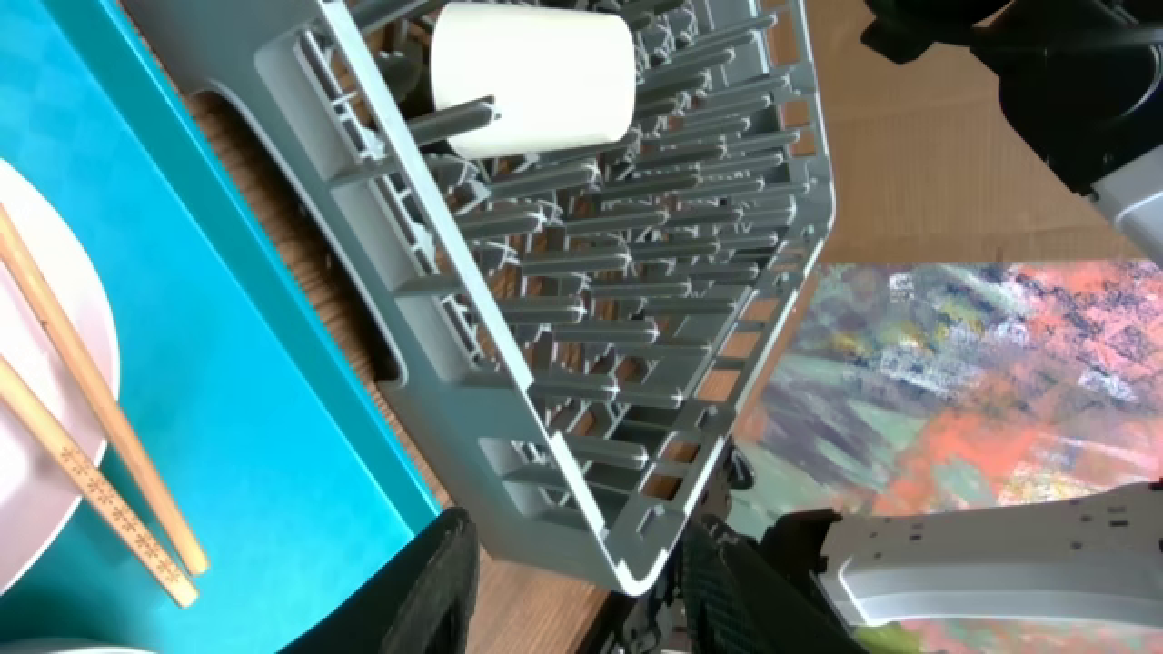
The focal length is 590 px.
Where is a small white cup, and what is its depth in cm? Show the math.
Pixel: (538, 57)
Edge pixels: (431, 81), (635, 81)
Size in the image = 635 - 431 = 204 px
True size: about 9.5 cm
Depth = focal length * true size / size in the image = 590 * 9.5 / 204 = 27.5 cm
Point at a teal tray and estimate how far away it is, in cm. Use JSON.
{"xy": [304, 498], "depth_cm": 28.0}
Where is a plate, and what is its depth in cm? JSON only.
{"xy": [39, 491], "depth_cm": 19.3}
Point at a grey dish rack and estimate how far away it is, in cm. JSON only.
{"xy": [564, 271], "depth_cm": 36.7}
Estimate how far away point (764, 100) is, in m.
0.509
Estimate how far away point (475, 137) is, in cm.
28.6
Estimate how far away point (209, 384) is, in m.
0.247
